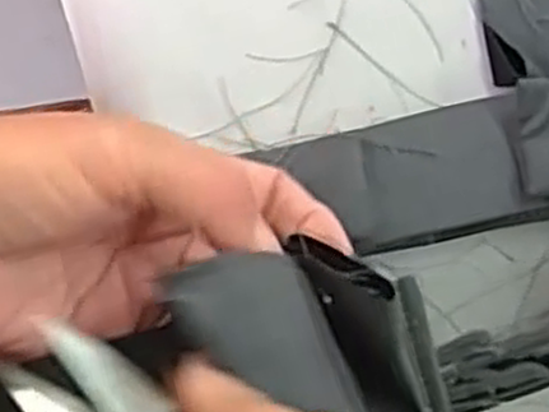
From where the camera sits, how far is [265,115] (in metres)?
0.349

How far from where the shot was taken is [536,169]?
0.311 metres

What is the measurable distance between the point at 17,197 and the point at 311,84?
135 millimetres

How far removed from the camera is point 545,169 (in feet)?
1.018

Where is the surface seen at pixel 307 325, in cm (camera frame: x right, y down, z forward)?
(0.9, 3.1, 25.3)

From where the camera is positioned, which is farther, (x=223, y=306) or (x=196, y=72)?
(x=196, y=72)

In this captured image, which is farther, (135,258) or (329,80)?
(329,80)

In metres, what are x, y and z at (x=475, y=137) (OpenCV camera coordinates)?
(0.068, -0.023, 0.327)

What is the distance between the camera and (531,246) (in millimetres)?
343

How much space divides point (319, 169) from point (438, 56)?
0.066m

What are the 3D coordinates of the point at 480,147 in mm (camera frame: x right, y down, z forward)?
(69, -20, 325)

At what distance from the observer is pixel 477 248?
1.123ft

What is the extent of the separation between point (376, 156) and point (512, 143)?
0.150 ft

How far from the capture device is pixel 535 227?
1.122 ft

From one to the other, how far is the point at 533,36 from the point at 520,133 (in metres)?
0.048

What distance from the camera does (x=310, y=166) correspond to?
334 millimetres

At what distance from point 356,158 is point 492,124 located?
48 millimetres

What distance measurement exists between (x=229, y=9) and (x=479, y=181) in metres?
0.112

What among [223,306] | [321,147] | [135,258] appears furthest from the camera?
[321,147]

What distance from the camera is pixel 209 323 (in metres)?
0.236

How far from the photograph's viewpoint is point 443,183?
1.056ft

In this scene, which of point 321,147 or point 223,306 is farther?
point 321,147

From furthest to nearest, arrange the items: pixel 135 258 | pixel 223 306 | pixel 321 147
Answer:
pixel 321 147 → pixel 135 258 → pixel 223 306
